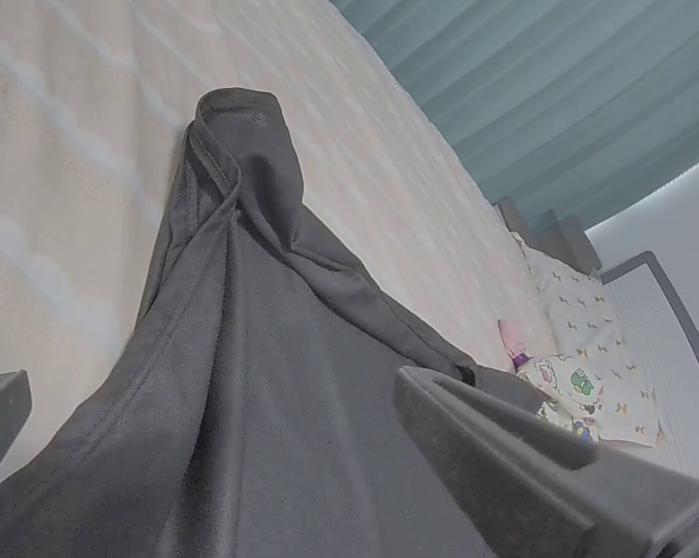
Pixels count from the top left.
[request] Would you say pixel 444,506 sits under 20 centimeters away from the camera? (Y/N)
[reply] N
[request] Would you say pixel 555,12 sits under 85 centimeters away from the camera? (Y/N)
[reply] N
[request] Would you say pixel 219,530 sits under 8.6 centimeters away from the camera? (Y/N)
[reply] N
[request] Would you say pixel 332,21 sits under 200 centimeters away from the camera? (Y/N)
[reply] Y
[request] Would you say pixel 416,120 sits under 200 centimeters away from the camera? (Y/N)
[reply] Y
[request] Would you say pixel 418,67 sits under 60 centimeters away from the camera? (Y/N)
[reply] N
